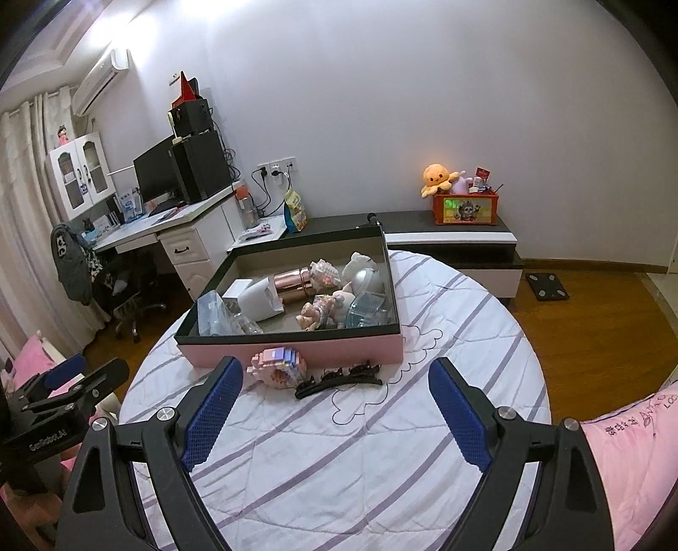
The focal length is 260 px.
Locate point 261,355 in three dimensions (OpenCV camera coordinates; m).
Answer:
(-0.075, 0.067, 0.261)

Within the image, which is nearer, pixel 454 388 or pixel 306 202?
pixel 454 388

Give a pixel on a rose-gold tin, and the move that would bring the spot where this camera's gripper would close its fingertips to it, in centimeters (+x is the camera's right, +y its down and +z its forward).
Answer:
[295,281], offset (-5.4, -5.0, 23.5)

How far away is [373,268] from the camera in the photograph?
360 mm

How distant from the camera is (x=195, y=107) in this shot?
1.007 metres

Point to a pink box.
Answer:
(298, 345)

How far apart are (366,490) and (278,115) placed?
1542mm

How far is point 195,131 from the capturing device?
1057mm

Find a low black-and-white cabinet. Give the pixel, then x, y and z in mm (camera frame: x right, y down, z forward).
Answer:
[450, 237], at (519, -241, 1071)

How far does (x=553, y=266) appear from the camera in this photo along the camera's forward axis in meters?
1.305

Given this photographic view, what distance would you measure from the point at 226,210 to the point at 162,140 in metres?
0.703

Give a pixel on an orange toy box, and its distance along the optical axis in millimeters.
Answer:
[465, 208], 1093 millimeters

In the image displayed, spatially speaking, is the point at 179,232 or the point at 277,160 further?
the point at 277,160

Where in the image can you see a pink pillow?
(634, 457)

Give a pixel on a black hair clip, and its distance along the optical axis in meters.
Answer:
(340, 380), 0.264 meters

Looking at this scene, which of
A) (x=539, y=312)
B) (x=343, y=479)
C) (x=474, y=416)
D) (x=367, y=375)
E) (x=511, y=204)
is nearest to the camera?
(x=474, y=416)

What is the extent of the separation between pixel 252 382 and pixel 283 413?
6.2 cm

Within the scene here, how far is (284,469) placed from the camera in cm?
19.6

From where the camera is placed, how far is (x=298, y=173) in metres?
1.377

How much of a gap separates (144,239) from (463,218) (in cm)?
171.7

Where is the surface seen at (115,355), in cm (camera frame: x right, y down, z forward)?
(-167.0, 49.6, 144.3)

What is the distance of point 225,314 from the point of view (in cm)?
31.2

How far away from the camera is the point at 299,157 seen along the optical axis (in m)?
1.315
